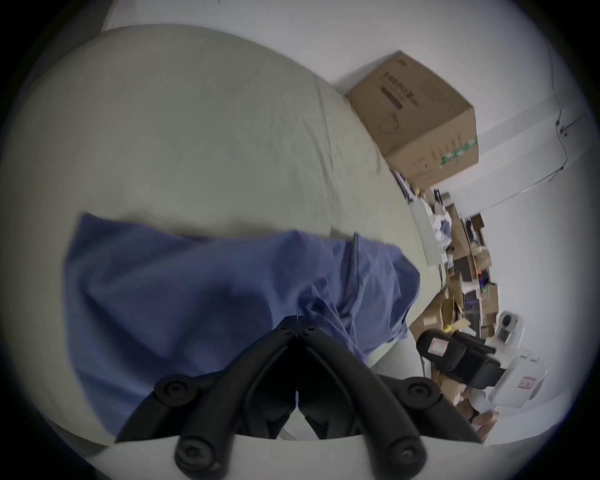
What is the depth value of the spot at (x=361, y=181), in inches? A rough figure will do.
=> 15 inches from the camera.
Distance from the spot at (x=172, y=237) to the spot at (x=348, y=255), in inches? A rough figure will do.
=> Somewhere around 7 inches.
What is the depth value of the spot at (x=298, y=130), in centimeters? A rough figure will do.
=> It's about 29 centimeters away.
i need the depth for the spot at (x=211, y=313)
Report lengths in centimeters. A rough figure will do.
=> The spot at (x=211, y=313) sits about 11 centimeters away.
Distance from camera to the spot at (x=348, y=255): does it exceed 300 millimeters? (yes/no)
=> no
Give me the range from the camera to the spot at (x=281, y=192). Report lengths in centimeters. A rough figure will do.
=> About 21 centimeters from the camera.
